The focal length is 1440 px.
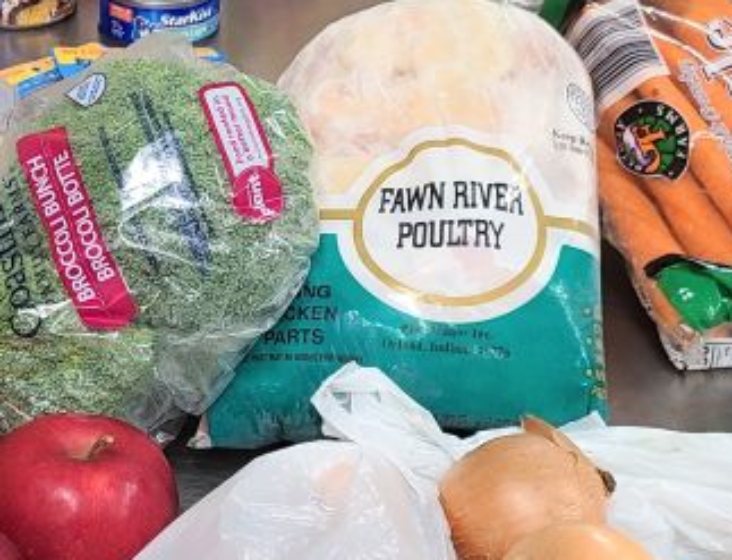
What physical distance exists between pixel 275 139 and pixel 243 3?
57cm

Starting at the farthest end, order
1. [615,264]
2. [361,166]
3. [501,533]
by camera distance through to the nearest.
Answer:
1. [615,264]
2. [361,166]
3. [501,533]

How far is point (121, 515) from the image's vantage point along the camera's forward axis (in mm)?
743

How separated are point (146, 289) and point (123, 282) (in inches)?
0.5

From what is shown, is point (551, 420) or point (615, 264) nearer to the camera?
point (551, 420)

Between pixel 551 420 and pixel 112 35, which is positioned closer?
pixel 551 420

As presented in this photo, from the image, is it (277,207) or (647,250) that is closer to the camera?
(277,207)

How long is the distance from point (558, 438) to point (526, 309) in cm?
11

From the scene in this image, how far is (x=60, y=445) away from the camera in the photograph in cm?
76

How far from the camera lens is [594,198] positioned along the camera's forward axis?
94cm

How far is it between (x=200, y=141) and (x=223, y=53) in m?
0.49

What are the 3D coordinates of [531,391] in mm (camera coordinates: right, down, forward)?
(102, 68, 895)

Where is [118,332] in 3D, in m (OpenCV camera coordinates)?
(-0.14, 0.03, 0.83)

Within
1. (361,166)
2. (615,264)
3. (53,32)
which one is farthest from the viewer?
(53,32)

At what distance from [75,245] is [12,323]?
6 cm

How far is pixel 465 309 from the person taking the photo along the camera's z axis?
88cm

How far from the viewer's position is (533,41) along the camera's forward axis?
963 millimetres

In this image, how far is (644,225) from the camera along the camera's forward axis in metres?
1.02

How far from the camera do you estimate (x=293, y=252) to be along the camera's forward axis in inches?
33.8

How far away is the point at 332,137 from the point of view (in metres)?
0.92

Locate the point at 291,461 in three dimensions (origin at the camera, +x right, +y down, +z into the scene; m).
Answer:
(-0.04, 0.09, 0.76)

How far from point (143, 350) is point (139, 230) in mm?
69

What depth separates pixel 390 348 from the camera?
2.89 ft
